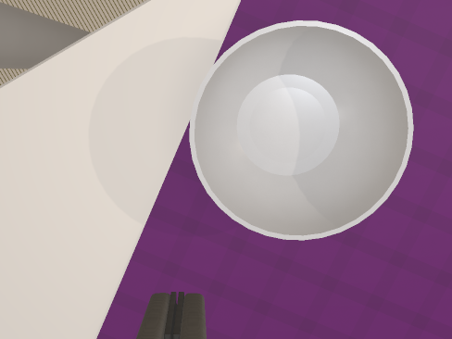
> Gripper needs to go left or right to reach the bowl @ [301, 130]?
right
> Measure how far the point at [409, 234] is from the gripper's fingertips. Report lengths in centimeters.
approximately 20.4 centimeters
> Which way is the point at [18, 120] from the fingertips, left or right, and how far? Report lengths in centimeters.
12.2 centimeters to the left
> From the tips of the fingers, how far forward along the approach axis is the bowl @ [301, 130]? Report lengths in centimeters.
approximately 12.6 centimeters
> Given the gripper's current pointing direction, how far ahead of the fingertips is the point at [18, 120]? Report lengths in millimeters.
approximately 133 millimeters
